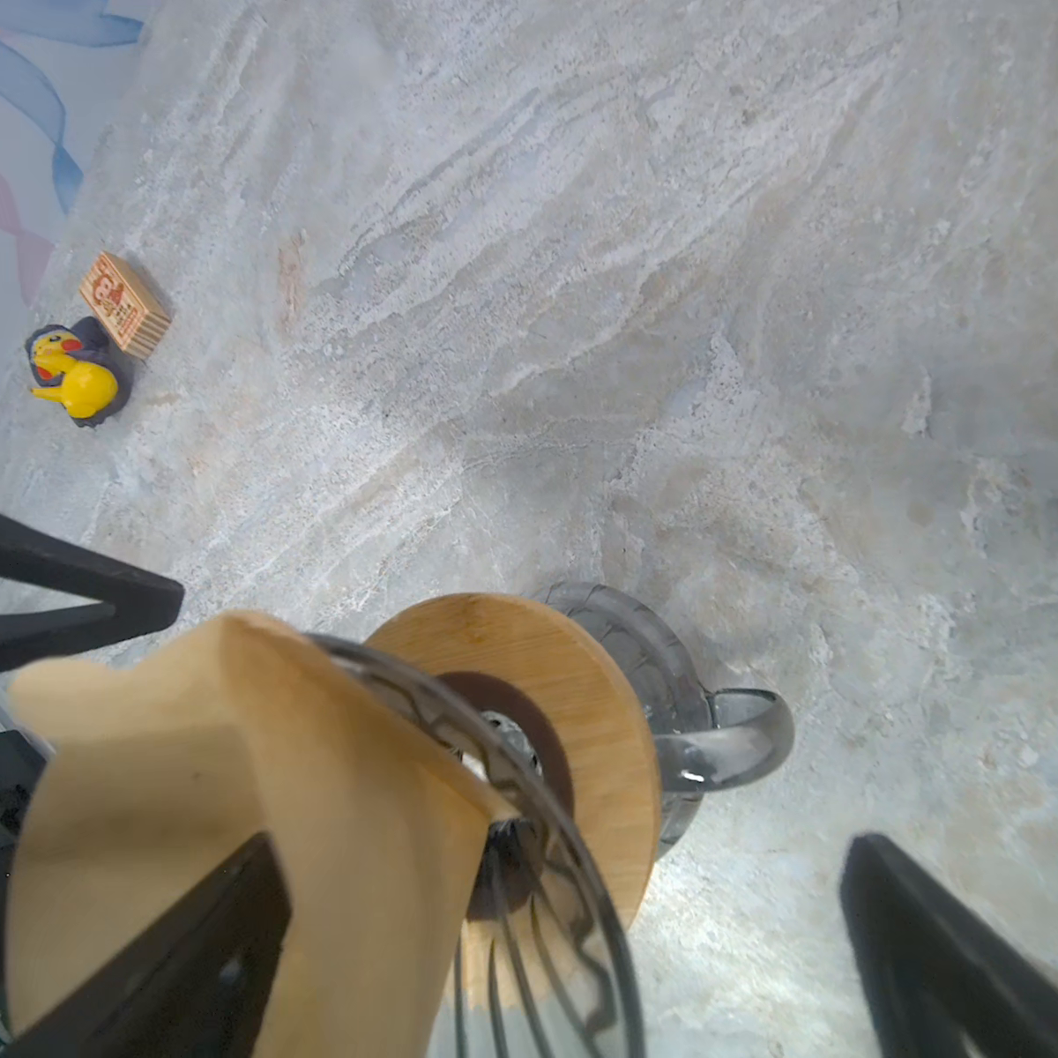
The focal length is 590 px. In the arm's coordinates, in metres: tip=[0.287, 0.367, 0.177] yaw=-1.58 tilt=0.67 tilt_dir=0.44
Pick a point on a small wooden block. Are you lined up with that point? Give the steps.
Small wooden block: pixel (128, 310)
Spot straight below the gripper: (633, 775)
Error right in the picture ≈ -0.318 m
Error up in the picture ≈ 0.202 m
Picture right, in the arm's axes = (cos(yaw), sin(yaw)) = (cos(-1.58), sin(-1.58)) = (-0.009, -1.000)
Picture up, in the arm's axes = (-sin(yaw), cos(yaw)) = (1.000, -0.009)
Move = error right · picture right + error up · picture up = -0.318 · (-0.009, -1.000) + 0.202 · (1.000, -0.009) = (0.205, 0.316) m
Target = tip + move = (0.287, 0.367) + (0.205, 0.316) = (0.492, 0.683) m
Length of the move = √(0.205² + 0.316²) = 0.377 m
Lined up (within 0.02 m)? 0.377 ≥ 0.02, so no
